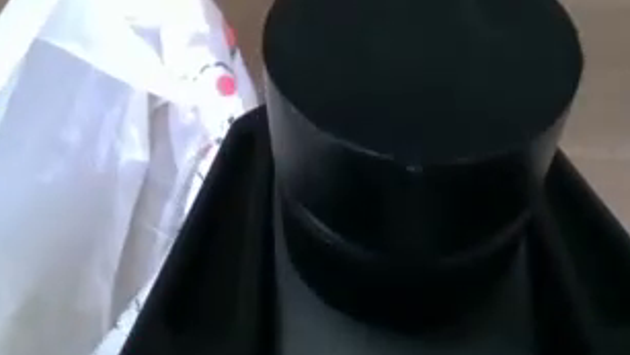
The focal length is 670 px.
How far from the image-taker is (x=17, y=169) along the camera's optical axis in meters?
0.469

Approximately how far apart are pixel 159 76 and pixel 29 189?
0.422 ft

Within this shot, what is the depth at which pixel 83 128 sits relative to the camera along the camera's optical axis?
490 millimetres

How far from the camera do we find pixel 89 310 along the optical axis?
1.498ft

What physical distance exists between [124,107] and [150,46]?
0.243 feet

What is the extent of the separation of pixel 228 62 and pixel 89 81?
164mm

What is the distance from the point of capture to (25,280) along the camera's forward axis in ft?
1.571

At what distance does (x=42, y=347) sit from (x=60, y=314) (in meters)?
0.024

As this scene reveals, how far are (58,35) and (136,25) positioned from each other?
0.057 m

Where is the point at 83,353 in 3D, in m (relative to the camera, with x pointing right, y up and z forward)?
(-0.153, -0.116, 0.445)

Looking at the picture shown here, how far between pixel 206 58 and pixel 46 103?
16.6cm

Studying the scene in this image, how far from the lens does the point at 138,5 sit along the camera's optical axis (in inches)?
17.13

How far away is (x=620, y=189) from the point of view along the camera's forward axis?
0.348m

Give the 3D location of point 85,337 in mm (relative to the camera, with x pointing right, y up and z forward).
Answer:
(-153, -106, 449)

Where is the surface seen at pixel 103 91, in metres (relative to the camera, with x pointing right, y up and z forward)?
(-0.153, 0.063, 0.486)

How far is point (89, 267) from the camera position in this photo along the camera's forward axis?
0.473 metres

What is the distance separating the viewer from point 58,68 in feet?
1.525

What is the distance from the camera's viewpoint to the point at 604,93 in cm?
37.8
